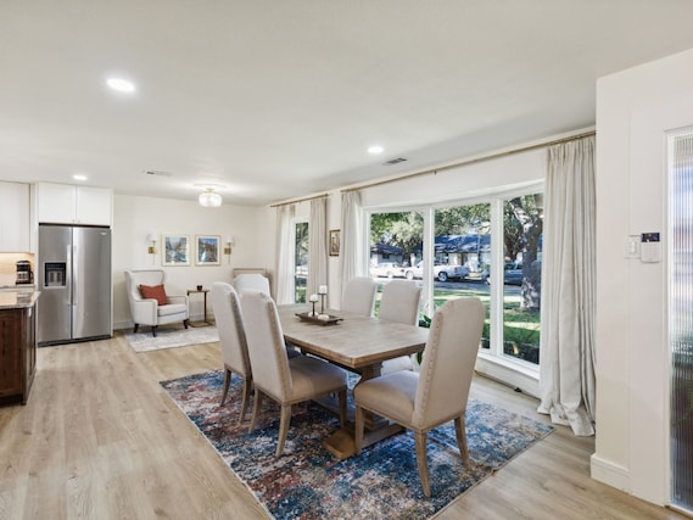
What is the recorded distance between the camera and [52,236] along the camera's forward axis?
16.1 feet

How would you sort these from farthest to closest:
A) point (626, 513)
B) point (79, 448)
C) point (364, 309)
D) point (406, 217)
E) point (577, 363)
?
1. point (406, 217)
2. point (364, 309)
3. point (577, 363)
4. point (79, 448)
5. point (626, 513)

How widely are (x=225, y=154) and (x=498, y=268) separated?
3164mm

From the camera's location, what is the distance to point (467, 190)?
12.7 feet

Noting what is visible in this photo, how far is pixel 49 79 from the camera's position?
6.73ft

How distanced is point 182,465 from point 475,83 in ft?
9.86

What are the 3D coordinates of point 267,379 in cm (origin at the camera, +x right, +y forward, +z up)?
(-55, 243, -83)

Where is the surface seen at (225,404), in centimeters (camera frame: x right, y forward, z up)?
(-108, 312, -129)

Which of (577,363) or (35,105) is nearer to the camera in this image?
(35,105)

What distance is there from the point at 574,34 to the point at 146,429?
365cm

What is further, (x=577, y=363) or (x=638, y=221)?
(x=577, y=363)

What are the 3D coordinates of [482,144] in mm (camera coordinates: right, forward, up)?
(1271, 3393, 1085)

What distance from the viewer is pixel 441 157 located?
12.6 ft

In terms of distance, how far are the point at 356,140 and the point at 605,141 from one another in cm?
185

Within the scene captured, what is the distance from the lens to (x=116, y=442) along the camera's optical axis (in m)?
2.45

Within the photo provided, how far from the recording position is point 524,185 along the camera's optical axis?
11.7ft

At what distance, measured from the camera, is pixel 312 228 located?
579 cm

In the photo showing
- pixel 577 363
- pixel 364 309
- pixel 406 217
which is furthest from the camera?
pixel 406 217

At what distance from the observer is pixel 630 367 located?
6.94 feet

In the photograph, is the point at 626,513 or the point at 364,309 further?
the point at 364,309

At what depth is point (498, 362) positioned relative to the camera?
3875mm

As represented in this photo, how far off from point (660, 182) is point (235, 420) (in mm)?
3225

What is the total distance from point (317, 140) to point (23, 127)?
2.42 metres
